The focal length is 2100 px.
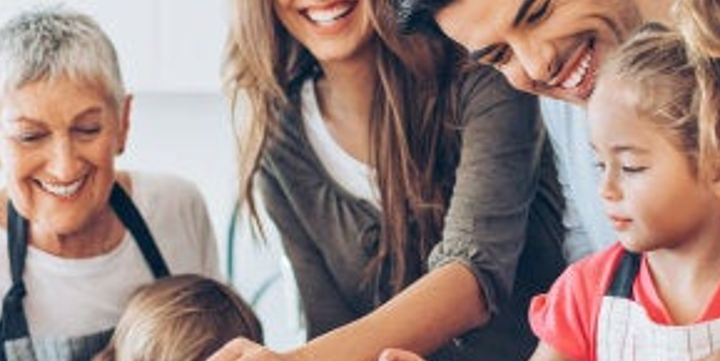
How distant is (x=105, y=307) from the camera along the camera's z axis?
98.7 inches

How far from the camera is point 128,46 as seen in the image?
143 inches

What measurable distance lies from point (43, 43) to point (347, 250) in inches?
17.1

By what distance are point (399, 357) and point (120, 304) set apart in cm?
65

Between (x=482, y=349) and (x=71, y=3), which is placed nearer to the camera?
(x=482, y=349)

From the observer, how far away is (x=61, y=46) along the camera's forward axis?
2420mm

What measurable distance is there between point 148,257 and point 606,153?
28.3 inches

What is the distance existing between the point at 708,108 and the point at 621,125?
88 mm

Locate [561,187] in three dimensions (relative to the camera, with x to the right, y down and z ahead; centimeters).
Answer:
(24, 1, 250)

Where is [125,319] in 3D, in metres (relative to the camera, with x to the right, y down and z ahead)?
(-0.27, 0.16, 2.39)

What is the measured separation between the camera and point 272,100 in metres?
2.49

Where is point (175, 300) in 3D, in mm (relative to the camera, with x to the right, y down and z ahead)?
(-210, 136, 2388)

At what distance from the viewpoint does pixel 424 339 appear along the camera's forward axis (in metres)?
2.28

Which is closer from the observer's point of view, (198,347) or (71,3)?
(198,347)

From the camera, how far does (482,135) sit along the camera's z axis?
7.94 feet

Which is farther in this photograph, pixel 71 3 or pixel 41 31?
pixel 71 3

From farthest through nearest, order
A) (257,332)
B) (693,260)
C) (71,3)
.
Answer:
(71,3) > (257,332) > (693,260)

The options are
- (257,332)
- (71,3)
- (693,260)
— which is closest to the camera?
(693,260)

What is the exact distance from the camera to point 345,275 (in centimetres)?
253

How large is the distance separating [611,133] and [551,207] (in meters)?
0.49

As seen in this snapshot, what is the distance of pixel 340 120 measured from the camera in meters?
2.51

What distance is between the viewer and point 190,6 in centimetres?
362

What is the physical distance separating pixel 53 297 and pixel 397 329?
471 millimetres
